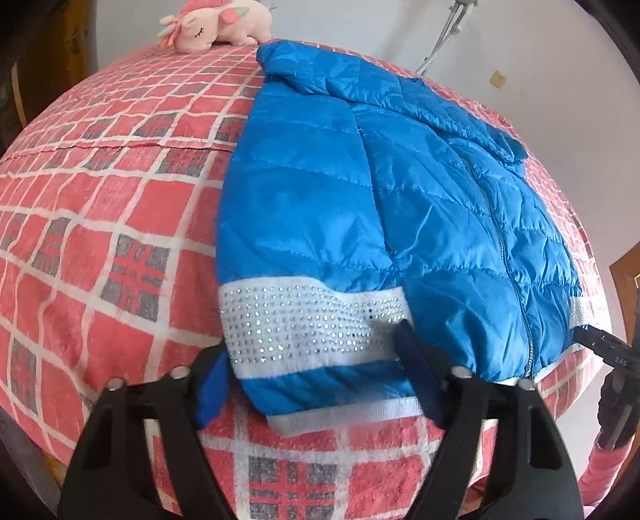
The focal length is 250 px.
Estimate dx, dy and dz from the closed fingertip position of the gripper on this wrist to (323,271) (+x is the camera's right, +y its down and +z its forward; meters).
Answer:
(0.001, -0.031, -0.011)

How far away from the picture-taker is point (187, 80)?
0.795 feet

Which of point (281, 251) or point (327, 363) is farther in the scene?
point (281, 251)

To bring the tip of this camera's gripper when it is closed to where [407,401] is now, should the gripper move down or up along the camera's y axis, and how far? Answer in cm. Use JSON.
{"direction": "down", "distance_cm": 2.9}

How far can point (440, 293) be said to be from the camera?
125 millimetres

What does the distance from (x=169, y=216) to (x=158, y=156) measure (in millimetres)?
73

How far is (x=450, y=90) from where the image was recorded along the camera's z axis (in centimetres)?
63.5

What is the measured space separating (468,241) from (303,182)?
11.8cm

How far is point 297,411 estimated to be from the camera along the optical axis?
0.08 meters

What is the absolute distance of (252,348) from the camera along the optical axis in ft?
0.28

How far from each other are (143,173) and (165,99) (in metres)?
0.16

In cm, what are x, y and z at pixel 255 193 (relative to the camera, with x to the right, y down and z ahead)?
(-3.4, -3.5, 11.9)

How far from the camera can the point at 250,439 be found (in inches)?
3.41

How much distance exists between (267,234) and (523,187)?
38.5 cm

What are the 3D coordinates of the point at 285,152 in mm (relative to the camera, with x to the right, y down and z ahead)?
(-24, -73, 151)

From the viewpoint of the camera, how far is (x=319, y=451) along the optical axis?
90mm

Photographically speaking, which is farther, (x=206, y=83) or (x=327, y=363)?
(x=206, y=83)

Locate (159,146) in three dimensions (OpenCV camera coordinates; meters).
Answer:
(-0.140, -0.100, 0.160)

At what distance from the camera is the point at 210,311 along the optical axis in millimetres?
113

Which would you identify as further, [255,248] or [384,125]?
[384,125]

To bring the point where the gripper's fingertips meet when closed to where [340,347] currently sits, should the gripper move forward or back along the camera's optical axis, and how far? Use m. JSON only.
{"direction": "back", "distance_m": 0.038}

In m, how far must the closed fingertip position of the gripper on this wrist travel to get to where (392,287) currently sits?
0.04

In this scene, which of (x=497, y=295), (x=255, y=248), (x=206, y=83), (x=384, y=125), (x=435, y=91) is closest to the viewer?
(x=255, y=248)

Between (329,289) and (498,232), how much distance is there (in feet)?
0.58

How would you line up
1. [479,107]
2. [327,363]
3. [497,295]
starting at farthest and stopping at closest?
[479,107] > [497,295] > [327,363]

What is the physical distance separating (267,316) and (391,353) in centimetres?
5.8

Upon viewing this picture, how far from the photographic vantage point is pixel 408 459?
9.3cm
